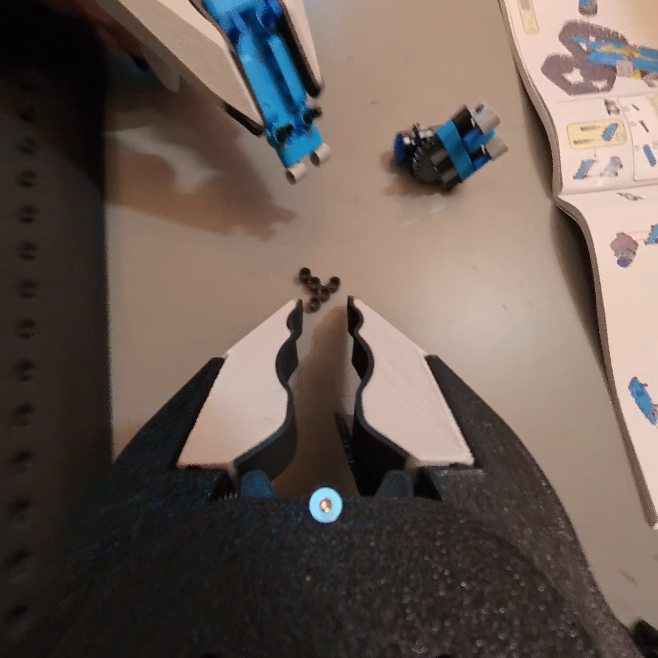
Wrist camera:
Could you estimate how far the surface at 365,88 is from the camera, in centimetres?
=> Its depth is about 18.9 centimetres.
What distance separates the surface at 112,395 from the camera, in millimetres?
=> About 157 millimetres.
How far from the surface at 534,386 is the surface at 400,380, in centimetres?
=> Best guess: 11.6 centimetres.
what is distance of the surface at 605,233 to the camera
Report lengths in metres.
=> Its depth is about 0.152 metres.
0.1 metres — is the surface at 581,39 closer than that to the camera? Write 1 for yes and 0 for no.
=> 0
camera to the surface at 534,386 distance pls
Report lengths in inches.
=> It's 6.0 inches away.
